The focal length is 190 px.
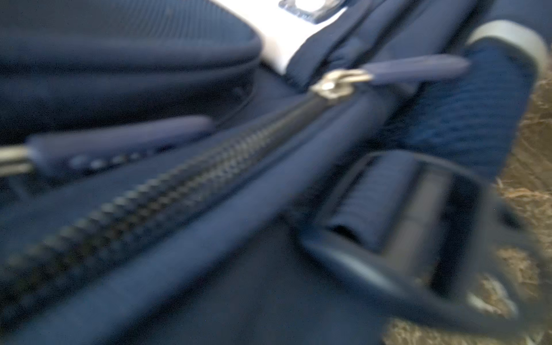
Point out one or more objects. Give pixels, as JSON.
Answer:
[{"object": "zipper", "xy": [185, 185]}, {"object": "metal slider", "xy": [335, 84]}]

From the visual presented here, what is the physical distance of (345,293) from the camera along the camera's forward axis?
65mm

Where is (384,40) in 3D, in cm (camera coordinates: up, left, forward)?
(5.1, -4.6, 8.1)

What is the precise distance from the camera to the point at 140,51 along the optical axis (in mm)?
51

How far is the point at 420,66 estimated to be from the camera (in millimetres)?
63

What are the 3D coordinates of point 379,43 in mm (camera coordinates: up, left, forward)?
(50, -44, 80)

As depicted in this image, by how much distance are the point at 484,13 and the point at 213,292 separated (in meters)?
0.143

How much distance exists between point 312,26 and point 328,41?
0.014 meters

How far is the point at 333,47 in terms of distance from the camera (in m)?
0.078

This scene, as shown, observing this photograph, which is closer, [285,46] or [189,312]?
[189,312]

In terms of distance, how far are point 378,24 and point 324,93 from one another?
45mm

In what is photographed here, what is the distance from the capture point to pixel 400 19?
0.082 meters

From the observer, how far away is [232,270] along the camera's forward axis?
0.062 metres

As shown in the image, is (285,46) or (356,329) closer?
(356,329)

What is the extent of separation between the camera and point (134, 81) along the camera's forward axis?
0.052 meters

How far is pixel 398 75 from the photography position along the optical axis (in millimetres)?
63

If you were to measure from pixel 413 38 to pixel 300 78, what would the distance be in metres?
0.048
